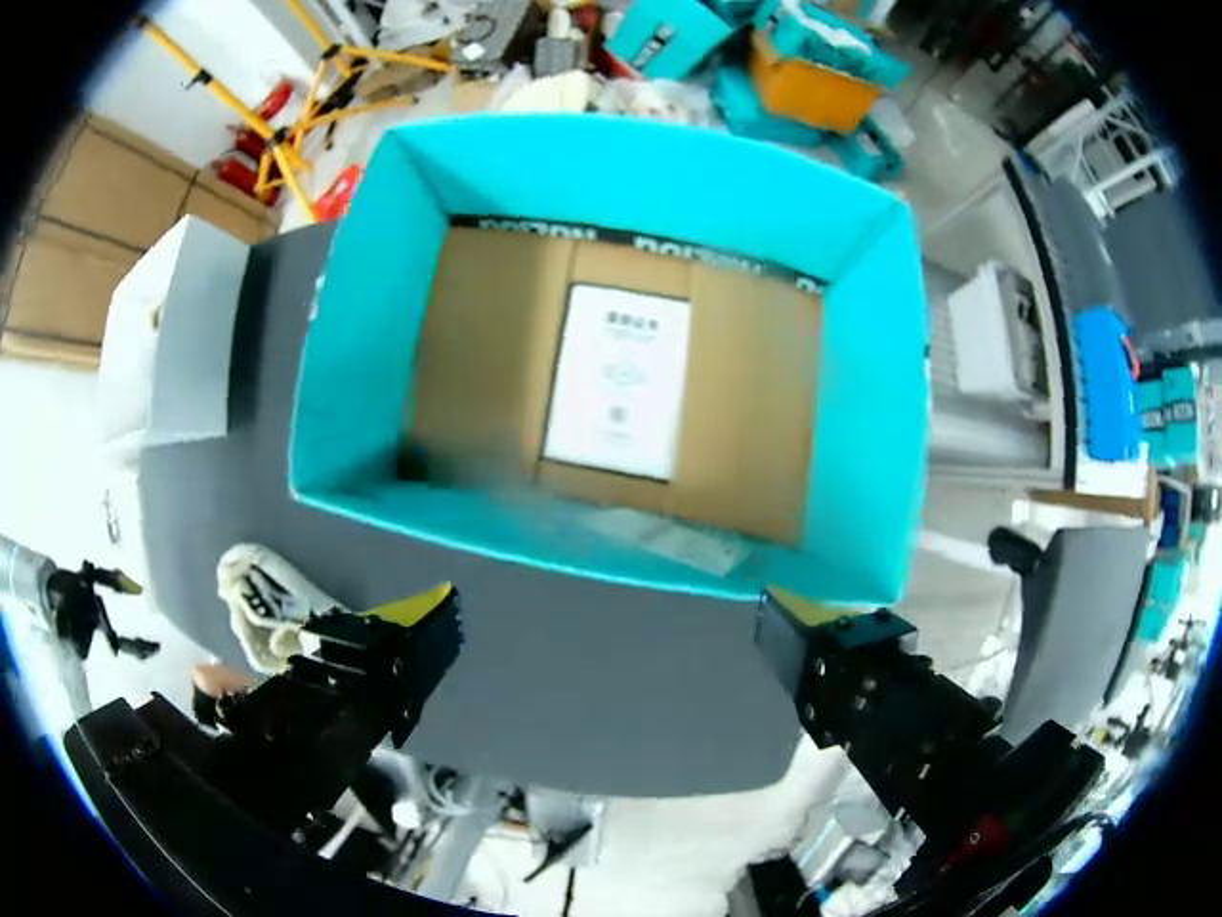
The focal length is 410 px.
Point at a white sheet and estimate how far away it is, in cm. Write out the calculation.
Position in the image: (621, 384)
Endpoints: (606, 471), (636, 292)
Apparent size = sqrt((636 - 606)^2 + (471 - 292)^2) = 181 px
True size: about 16.4 cm
Depth = focal length * true size / apparent size = 410 * 16.4 / 181 = 37.1 cm
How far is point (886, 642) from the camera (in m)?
0.065
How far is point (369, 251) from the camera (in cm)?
23.5
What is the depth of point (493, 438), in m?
0.350
